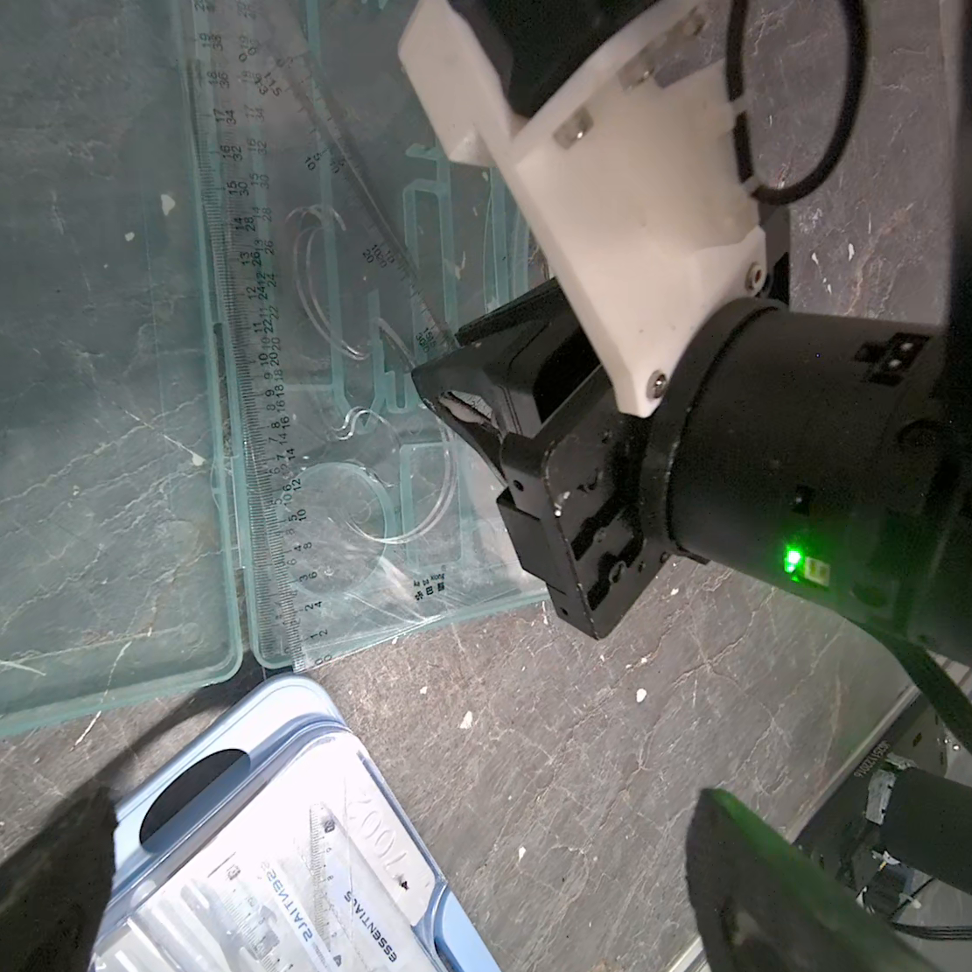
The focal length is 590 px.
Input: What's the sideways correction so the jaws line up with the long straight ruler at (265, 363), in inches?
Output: Roughly 1.9 inches left.
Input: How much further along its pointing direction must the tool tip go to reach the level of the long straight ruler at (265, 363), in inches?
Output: 5.6 inches from the fingertips.
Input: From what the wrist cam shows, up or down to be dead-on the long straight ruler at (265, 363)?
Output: Go up.
